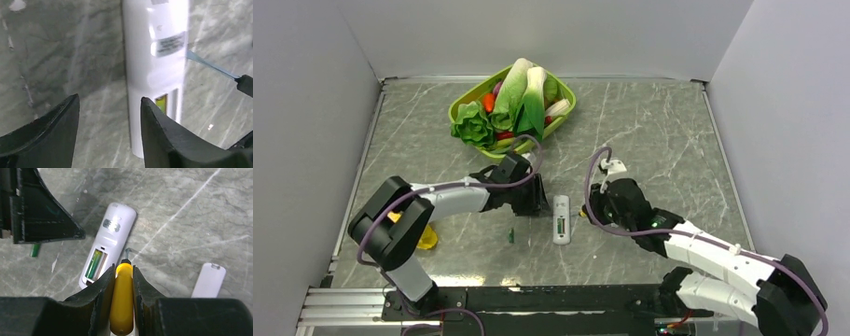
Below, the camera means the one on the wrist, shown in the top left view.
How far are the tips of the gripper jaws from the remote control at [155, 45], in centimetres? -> 4.3 centimetres.
